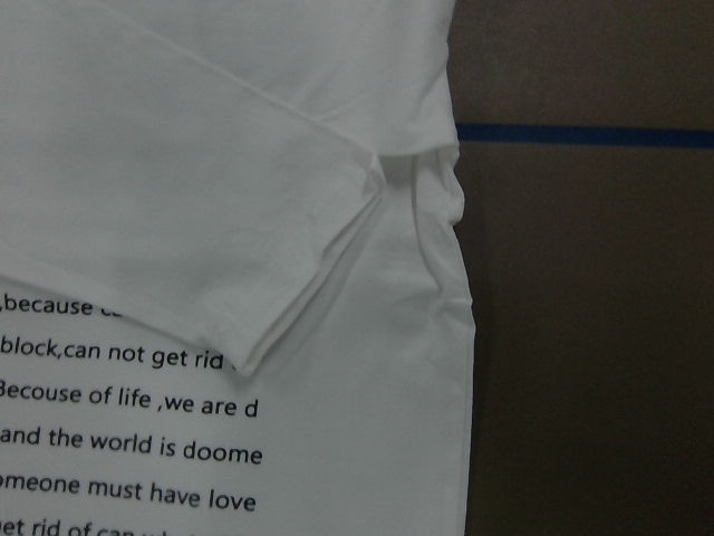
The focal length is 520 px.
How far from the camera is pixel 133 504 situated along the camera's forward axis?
25.3 cm

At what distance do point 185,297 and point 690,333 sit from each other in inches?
9.98

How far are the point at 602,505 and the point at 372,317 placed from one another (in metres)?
0.142

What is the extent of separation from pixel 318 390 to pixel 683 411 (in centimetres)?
17.8

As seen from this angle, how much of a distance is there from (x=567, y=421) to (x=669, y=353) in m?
0.061

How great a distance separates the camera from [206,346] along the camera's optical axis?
0.261 m

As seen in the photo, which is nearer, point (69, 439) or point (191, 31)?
point (69, 439)

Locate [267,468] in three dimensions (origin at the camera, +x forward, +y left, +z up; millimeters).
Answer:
(253, 45, -99)

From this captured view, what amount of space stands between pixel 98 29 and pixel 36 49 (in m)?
0.036

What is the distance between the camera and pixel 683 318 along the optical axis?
256 mm

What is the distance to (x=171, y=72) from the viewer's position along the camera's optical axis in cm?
27.9

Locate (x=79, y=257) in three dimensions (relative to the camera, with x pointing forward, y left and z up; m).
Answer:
(0.268, 0.145, 0.005)

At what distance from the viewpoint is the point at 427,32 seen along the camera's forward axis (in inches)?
10.20

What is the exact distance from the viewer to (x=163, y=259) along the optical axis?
0.878ft

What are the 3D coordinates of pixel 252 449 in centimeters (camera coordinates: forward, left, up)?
(25.4, 5.2, -9.0)

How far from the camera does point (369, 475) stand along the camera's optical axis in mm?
251

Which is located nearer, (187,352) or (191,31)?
(187,352)

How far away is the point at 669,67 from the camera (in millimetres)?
272

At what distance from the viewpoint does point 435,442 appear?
0.251 m

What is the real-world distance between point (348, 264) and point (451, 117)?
0.088 metres
